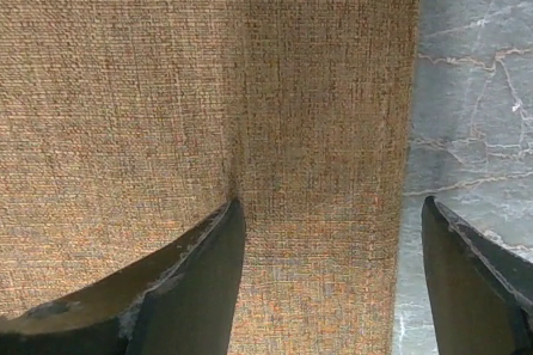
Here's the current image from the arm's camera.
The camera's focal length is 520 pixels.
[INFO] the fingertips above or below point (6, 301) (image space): Above
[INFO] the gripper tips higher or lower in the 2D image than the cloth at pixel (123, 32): Lower
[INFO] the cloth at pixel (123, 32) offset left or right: Left: 51 mm
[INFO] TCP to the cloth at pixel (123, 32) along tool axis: 22 mm
